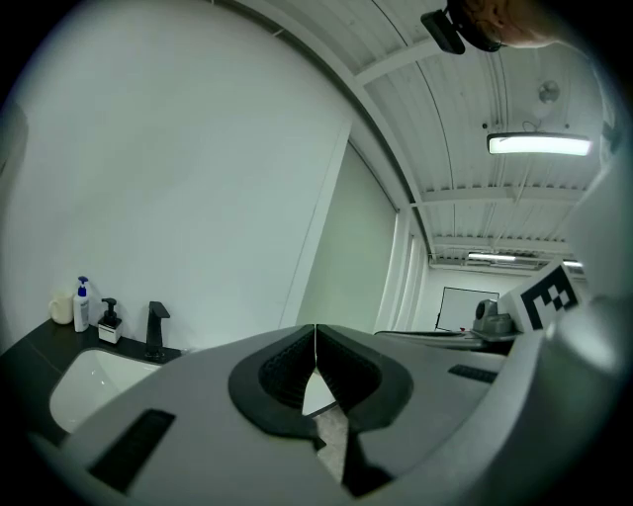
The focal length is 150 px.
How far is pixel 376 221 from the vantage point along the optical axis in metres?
1.643

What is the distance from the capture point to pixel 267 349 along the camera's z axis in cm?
7.0

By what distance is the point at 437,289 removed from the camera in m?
3.731

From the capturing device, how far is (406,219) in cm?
208.6

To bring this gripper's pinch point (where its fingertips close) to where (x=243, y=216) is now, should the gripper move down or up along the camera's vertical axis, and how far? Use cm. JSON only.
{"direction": "up", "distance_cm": 19.0}

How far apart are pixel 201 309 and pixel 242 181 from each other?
0.509 meters

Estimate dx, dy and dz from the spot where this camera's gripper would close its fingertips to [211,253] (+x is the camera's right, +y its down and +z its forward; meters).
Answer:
(-0.377, -0.049, 0.352)

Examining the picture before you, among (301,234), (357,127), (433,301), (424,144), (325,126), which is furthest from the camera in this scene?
(433,301)

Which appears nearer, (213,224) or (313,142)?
(213,224)

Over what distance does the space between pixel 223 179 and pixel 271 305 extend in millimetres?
556

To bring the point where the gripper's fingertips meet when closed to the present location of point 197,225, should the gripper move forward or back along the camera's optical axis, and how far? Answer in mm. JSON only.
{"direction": "forward", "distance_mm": 315}

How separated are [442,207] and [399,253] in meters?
1.398

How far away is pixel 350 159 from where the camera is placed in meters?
1.274

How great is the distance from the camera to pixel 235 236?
52.0 cm

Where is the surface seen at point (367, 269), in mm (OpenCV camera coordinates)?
(543, 182, 1527)

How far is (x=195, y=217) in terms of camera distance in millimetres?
418

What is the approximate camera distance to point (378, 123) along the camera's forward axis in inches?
43.80

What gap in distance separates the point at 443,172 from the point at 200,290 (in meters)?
2.723

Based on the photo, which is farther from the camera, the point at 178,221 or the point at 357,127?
the point at 357,127

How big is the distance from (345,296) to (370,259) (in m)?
0.541

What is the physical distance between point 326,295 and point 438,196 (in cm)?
232.1

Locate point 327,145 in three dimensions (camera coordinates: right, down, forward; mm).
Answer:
(75, -687, 840)

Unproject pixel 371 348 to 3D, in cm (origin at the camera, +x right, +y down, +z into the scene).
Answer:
(2.9, 5.1, 6.9)

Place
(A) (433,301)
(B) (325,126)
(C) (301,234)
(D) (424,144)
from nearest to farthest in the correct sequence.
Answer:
(C) (301,234)
(B) (325,126)
(D) (424,144)
(A) (433,301)

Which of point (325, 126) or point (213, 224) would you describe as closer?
point (213, 224)

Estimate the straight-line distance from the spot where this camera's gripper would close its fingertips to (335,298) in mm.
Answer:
1125

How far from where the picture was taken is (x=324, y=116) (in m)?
0.811
